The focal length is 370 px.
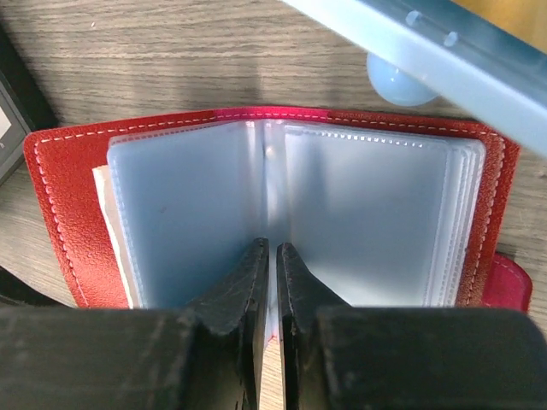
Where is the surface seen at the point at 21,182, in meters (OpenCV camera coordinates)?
(-0.162, -0.015, 0.238)

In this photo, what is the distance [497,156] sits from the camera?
10.4 cm

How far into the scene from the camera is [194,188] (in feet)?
0.37

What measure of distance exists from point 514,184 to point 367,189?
0.143 ft

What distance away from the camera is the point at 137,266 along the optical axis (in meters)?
0.10

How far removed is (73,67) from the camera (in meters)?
0.18

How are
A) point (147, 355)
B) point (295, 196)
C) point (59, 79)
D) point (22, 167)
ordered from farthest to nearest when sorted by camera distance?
point (22, 167) → point (59, 79) → point (295, 196) → point (147, 355)

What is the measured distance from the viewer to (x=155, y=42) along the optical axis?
152 millimetres

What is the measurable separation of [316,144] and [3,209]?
24.6 centimetres

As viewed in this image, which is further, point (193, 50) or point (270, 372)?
point (270, 372)

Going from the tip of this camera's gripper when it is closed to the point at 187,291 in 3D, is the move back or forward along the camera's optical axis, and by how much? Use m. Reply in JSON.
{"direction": "back", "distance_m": 0.033}

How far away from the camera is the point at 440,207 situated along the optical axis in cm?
11.4

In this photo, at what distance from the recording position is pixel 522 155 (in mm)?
106

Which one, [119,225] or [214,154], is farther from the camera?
[214,154]

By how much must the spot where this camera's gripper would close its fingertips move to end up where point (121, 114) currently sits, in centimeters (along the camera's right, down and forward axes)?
(-7.1, -6.0, 2.6)

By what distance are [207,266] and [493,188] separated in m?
0.09

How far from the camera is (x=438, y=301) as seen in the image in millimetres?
123

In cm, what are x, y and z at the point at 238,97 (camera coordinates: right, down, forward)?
(-1.3, -4.1, 14.3)

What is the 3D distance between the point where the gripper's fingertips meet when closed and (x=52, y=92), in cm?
14.4

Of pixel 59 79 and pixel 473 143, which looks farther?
pixel 59 79

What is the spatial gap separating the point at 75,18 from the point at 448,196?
0.17 m

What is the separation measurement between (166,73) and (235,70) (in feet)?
0.11

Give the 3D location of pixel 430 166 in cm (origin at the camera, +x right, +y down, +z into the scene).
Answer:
(4.8, -1.2, 11.2)

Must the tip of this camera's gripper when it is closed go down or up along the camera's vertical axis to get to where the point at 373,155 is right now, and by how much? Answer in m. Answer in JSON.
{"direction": "up", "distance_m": 0.033}

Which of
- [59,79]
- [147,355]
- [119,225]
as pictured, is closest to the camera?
[147,355]

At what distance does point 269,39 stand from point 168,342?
0.391ft

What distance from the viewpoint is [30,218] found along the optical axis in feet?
0.82
